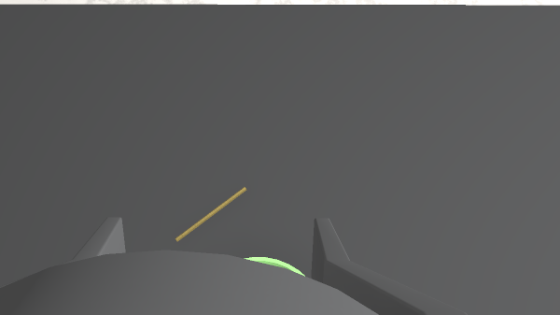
**Out of the surface at (449,167) and the surface at (287,174), which is closer to the end effector?
(A) the surface at (287,174)
(B) the surface at (449,167)**
A

**side-to-side offset of the driver bit @ (210,214) from fingertips
(A) 3.3 cm left
(B) 3.3 cm right**
A

**distance gripper fingertips→the surface at (469,70)?
(A) 61.6 cm
(B) 42.4 cm**
B

**Depth of the driver bit @ (210,214) from the viewer?
(A) 41.0 cm
(B) 22.5 cm
(C) 74.5 cm**
A

